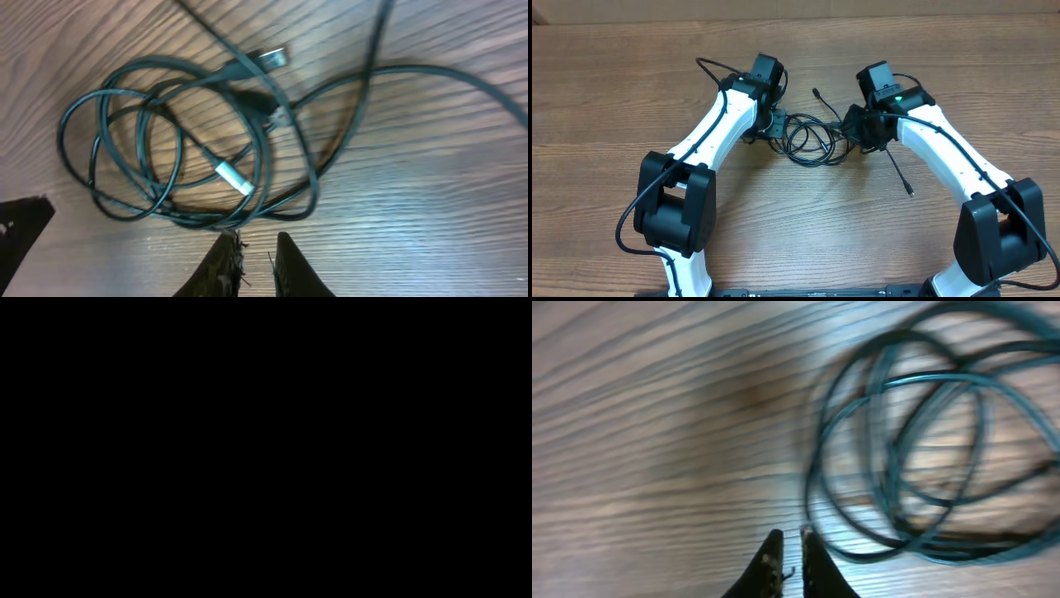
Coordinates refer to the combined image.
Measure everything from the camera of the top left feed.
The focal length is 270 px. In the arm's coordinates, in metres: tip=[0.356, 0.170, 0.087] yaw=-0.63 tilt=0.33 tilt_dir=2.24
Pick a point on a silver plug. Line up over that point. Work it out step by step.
Silver plug: pixel (235, 177)
Going straight down, the gripper lands at: (307, 156)
Offset right in the picture ≈ -0.050 m
Offset up in the picture ≈ -0.022 m
Picture right, in the arm's axes = (cos(yaw), sin(yaw)) = (cos(-0.63), sin(-0.63)) = (0.808, -0.589)
Picture up, in the arm's axes = (-sin(yaw), cos(yaw)) = (0.589, 0.808)
Move = offset right * picture right + offset up * picture up = -0.050 * (0.808, -0.589) + (-0.022) * (0.589, 0.808) = (-0.053, 0.012) m
New position = tip + move = (0.356, 0.170) + (-0.053, 0.012) = (0.303, 0.182) m
Distance to move = sqrt((-0.053)^2 + 0.012^2) = 0.054 m
Lined up before the move (within 0.02 m)? 0.054 >= 0.02, so no
